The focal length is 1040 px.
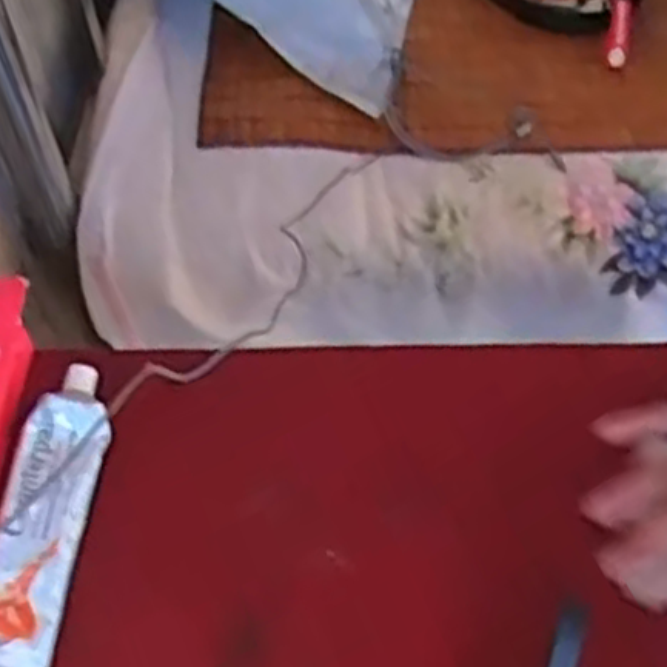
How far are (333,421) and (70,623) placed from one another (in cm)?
18.7

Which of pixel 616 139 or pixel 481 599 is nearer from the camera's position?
pixel 481 599

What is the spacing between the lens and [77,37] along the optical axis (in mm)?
1161

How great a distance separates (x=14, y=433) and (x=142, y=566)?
11.0 cm

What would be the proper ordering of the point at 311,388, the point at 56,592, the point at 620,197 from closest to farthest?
1. the point at 56,592
2. the point at 311,388
3. the point at 620,197

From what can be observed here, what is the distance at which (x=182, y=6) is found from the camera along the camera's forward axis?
1.135 metres

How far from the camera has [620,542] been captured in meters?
0.580

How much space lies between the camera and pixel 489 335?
102.4cm

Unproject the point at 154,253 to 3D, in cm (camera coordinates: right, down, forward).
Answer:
(-17.4, -7.8, 100.9)

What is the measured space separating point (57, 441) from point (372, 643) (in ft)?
0.708

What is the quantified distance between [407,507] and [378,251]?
0.402 meters

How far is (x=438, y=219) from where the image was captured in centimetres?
98.6

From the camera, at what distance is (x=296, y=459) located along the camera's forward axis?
64.0cm

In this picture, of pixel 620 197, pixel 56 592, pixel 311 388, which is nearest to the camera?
pixel 56 592

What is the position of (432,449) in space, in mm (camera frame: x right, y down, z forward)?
(61, 70, 652)

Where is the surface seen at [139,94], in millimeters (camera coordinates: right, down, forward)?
(-203, -249, 1067)

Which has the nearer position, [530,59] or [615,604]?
[615,604]

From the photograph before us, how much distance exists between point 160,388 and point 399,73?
57.7 centimetres

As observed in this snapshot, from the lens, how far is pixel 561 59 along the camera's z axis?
107.7 cm

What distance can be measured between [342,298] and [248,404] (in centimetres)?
37.4

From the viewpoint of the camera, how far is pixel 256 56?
1.112 metres

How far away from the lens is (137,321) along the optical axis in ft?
3.377
